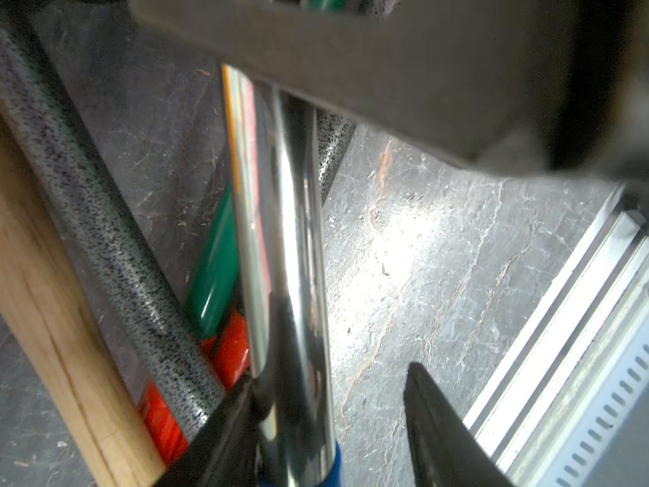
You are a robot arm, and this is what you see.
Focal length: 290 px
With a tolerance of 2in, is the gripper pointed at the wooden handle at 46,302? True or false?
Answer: false
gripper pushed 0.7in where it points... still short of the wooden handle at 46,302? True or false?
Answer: true
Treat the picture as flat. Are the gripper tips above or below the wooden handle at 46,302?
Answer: below
